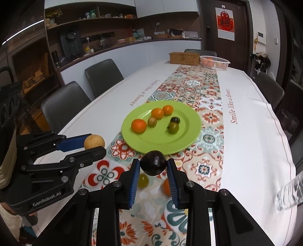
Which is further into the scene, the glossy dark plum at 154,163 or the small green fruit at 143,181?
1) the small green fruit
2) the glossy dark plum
1) the small green fruit

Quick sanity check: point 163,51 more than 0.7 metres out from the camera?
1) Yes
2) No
1) Yes

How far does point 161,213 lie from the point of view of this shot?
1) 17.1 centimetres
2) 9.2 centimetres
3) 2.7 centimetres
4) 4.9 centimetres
1) 17.1 centimetres

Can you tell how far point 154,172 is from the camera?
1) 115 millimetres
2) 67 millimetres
1) 115 millimetres

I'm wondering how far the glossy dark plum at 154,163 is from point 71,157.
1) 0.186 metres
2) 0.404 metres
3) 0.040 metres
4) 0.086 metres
4) 0.086 metres

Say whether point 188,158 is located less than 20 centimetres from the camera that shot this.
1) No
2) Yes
1) No

